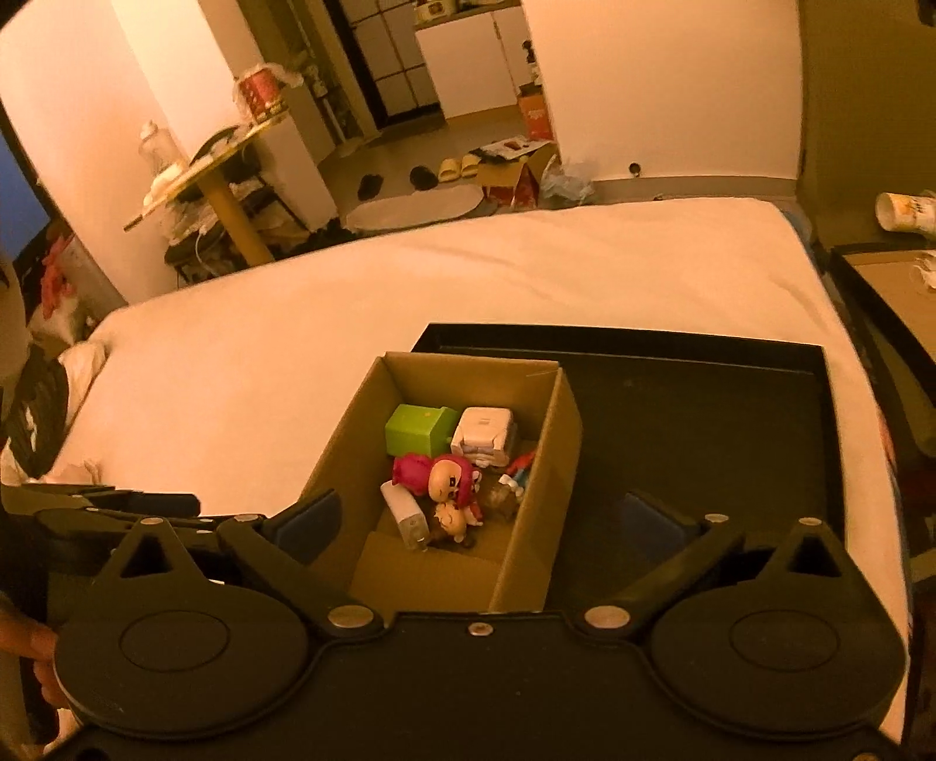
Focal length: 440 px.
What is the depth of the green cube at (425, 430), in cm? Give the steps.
Real size ≈ 5.9 cm
Opposite edges: (385, 429), (454, 431)
Size in the image = sqrt((454 - 385)^2 + (431 - 429)^2) = 69 px
Distance = focal length * real size / size in the image = 440 * 5.9 / 69 = 37.6 cm
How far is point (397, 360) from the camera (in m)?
0.363
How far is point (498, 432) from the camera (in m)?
0.341
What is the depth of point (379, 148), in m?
2.608
